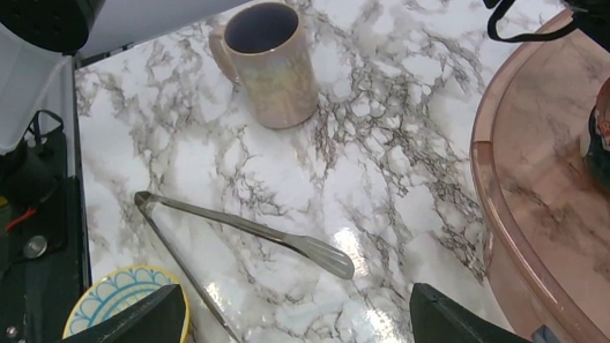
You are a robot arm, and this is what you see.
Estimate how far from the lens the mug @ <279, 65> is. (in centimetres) About 47.3 centimetres.
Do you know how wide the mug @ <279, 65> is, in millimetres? About 84 millimetres.
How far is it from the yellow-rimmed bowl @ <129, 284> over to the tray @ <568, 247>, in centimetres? Around 42.1 centimetres.
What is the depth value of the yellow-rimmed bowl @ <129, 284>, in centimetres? Its depth is about 44.1 centimetres.
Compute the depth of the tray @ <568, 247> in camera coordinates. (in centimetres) Depth: 42.4 centimetres.
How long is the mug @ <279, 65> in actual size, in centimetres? It comes to about 13.6 centimetres.
